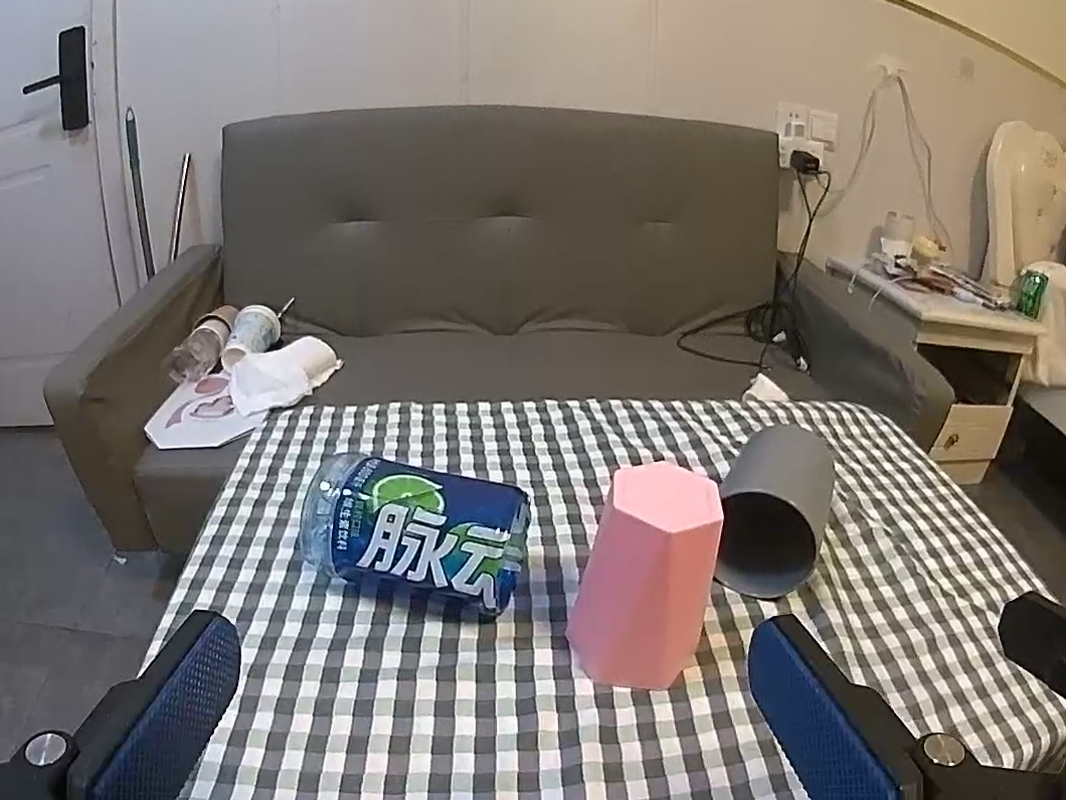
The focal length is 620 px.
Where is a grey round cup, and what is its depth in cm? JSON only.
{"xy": [775, 490], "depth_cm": 30.2}
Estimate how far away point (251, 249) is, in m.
1.149
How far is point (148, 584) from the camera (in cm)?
101.8
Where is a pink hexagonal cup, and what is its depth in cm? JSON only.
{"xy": [642, 604], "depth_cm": 25.4}
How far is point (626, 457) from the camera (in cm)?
44.9
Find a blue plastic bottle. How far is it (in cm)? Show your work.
Pixel: (446, 535)
Opposite edges: (402, 585), (428, 470)
Size in the image = sqrt((428 - 402)**2 + (585 - 470)**2) = 118 px
Physical size ~ 6.0 cm
Distance = focal length * physical size / size in the image = 620 * 6.0 / 118 = 31.5 cm
